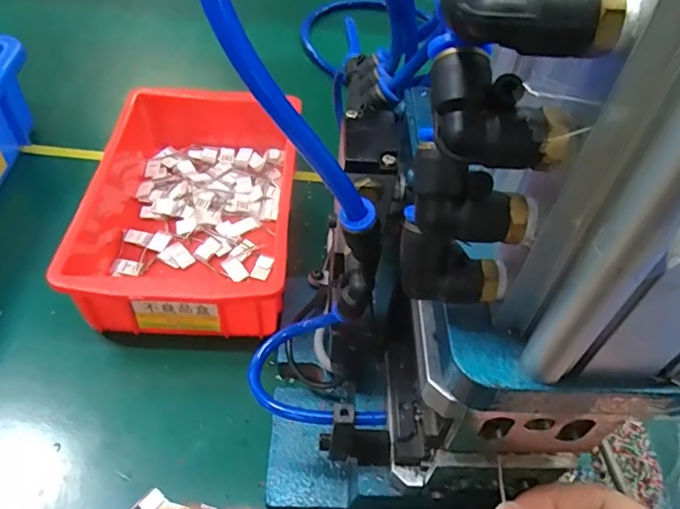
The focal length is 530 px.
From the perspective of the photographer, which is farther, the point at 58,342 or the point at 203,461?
the point at 58,342

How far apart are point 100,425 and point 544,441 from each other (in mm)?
240

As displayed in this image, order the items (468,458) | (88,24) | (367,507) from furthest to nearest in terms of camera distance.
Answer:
(88,24) → (367,507) → (468,458)

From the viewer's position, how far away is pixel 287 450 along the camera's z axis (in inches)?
11.36

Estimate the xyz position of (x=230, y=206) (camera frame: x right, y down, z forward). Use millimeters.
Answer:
(-84, -37, 408)

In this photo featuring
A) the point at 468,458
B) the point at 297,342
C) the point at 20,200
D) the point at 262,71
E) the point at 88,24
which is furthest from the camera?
the point at 88,24

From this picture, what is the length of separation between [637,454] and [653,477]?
0.51 inches

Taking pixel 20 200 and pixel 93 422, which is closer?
pixel 93 422

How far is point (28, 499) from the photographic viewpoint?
274mm

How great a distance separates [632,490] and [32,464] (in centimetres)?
32.0

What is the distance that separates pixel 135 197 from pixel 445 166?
338 millimetres

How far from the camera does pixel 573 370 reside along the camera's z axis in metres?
0.14

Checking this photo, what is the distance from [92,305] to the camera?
31.0cm

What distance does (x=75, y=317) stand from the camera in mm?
348

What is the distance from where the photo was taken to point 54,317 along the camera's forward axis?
13.68 inches

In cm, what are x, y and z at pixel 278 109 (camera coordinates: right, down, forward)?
(-2.0, -4.7, 17.2)

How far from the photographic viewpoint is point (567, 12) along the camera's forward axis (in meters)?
0.09

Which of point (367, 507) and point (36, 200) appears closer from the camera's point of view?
point (367, 507)

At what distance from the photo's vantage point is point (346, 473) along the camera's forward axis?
0.28 meters

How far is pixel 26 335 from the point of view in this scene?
336 millimetres

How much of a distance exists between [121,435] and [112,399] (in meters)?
0.02

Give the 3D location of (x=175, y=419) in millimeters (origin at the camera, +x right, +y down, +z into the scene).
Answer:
(-96, 96, 311)

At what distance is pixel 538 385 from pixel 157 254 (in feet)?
0.98
